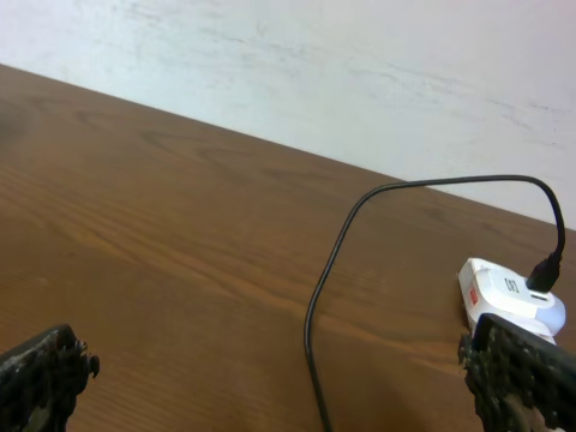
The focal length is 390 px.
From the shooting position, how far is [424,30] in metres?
0.51

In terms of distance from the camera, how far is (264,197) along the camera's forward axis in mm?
475

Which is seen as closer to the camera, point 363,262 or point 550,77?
point 363,262

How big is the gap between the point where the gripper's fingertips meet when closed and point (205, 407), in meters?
0.18

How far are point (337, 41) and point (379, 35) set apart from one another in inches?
2.19

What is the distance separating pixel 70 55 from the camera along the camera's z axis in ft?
2.06

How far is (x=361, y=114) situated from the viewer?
580mm

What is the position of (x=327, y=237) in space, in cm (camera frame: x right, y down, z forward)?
(4.2, 2.3, 43.2)

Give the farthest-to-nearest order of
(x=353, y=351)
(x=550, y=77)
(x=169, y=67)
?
(x=169, y=67)
(x=550, y=77)
(x=353, y=351)

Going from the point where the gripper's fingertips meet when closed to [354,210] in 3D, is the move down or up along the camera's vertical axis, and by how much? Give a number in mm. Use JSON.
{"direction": "up", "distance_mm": 41}

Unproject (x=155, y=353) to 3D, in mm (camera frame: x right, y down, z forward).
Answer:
(-94, 97, 271)

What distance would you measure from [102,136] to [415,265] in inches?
17.40

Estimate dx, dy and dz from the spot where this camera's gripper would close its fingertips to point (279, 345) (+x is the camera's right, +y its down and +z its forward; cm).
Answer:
(-0.2, 6.4, 20.4)

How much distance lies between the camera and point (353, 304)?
1.159 feet

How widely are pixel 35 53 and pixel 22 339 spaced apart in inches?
22.98

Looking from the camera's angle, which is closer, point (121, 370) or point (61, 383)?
point (61, 383)

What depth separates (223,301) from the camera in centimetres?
32.5

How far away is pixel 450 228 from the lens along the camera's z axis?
1.633 feet

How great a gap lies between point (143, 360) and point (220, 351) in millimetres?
54

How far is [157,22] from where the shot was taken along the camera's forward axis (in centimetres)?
57.1

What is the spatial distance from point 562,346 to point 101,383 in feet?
1.26

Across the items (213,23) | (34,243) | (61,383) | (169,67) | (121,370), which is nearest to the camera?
(61,383)

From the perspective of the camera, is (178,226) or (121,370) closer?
(121,370)

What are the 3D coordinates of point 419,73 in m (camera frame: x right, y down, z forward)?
(0.178, -0.193, 0.536)

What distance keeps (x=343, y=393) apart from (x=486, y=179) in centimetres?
44.3

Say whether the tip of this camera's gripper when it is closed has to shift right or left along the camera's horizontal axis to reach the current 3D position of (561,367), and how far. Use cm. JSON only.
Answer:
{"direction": "right", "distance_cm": 5.3}

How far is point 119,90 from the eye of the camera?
0.64 metres
